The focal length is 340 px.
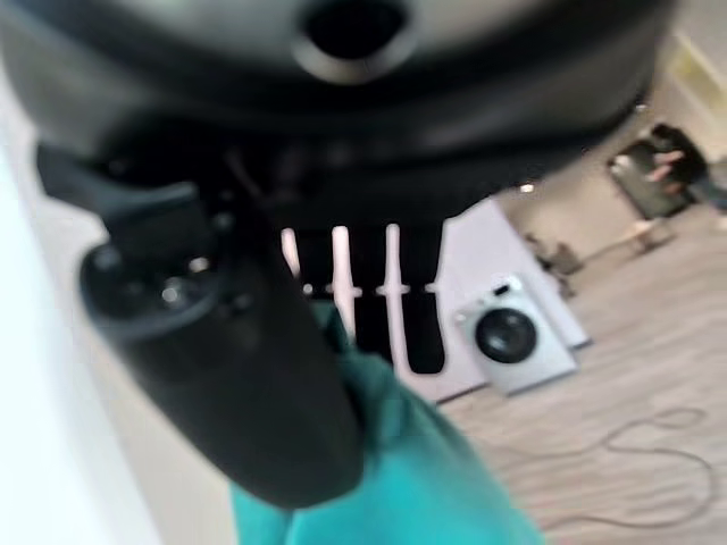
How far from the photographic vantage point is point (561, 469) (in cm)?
110.4

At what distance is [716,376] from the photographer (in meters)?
1.08

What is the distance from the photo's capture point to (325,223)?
70 millimetres

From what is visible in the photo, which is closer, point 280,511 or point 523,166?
point 523,166

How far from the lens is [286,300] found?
6.4cm

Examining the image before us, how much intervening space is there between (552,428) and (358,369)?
153.2 cm

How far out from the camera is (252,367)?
6.0cm

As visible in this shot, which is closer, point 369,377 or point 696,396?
point 369,377

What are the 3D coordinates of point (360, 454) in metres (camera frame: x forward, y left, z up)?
(0.087, 0.001, -0.044)

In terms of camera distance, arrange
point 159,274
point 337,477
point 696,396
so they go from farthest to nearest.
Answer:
point 696,396, point 337,477, point 159,274

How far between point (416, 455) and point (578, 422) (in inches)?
58.68

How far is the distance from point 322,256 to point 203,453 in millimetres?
73

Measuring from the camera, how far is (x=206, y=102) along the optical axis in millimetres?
45

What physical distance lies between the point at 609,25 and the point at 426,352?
0.10 m

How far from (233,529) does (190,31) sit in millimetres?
311

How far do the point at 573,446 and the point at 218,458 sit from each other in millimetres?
1433

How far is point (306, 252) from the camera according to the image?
121mm

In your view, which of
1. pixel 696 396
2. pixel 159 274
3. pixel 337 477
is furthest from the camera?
pixel 696 396

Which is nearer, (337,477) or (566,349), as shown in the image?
(337,477)

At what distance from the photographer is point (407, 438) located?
0.09 metres

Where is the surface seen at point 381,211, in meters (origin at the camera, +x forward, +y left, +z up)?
(0.067, -0.004, 0.014)

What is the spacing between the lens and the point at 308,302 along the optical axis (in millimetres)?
71

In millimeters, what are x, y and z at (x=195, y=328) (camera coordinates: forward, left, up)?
(53, 26, -7)
